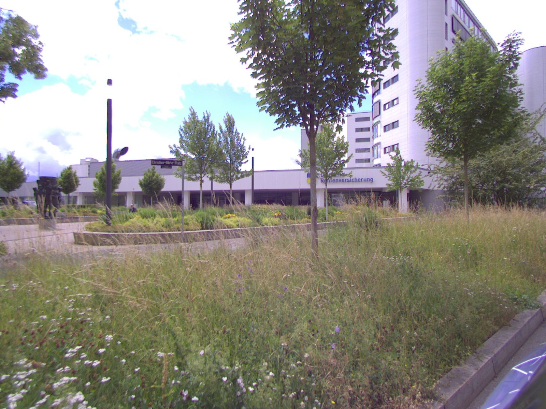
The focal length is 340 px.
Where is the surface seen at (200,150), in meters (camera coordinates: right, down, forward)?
(-4.57, -3.27, 20.93)

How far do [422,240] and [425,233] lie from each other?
174 mm

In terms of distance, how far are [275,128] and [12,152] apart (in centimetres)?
3402

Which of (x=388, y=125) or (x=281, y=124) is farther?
(x=388, y=125)

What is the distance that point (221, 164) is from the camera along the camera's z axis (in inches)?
809

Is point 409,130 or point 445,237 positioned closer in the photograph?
point 445,237

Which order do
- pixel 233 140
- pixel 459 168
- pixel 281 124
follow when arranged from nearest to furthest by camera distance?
pixel 281 124 → pixel 459 168 → pixel 233 140

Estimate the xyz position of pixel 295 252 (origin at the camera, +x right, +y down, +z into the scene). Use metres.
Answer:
(0.44, 0.91, 6.75)

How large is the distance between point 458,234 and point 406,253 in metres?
1.57

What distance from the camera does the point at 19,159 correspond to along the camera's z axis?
3001cm

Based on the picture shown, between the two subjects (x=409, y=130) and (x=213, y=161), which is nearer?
(x=213, y=161)

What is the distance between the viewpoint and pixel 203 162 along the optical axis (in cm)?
2032

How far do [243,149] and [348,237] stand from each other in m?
15.1

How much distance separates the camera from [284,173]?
4441 cm

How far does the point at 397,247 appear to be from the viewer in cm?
731

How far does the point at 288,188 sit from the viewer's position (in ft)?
151

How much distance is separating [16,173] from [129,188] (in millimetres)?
21196

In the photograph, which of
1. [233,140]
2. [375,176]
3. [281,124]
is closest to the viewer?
[281,124]

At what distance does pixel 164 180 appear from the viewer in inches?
1926

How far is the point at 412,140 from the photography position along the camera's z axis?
156ft

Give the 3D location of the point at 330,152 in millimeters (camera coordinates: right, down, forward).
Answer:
(3491, -3030, 20909)

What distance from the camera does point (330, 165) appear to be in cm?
2224

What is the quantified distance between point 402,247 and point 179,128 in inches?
646
